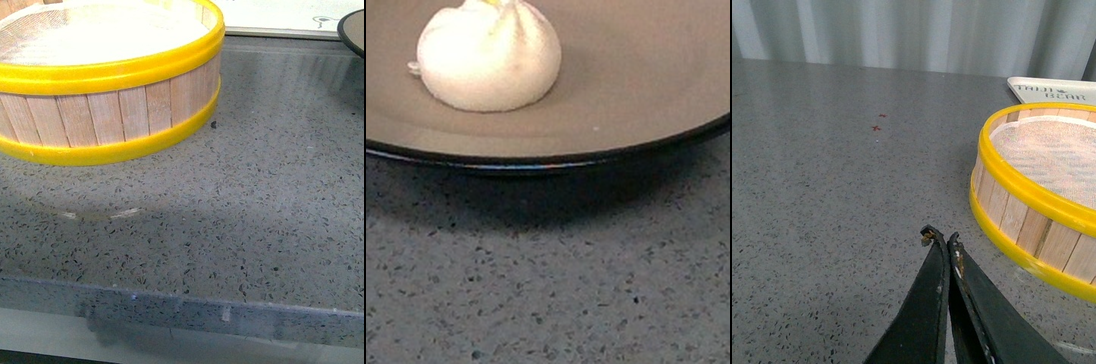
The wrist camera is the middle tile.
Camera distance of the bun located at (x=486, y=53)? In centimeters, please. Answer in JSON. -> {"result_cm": 24.3}
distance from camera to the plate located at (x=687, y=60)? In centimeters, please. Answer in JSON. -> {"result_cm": 28.2}
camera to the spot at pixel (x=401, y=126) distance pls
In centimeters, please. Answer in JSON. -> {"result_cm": 21.2}
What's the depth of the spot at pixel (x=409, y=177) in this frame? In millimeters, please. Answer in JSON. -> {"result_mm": 265}
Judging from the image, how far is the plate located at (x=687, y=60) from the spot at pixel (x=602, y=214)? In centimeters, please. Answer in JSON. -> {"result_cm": 8.2}
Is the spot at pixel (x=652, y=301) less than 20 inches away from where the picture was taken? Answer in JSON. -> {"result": true}
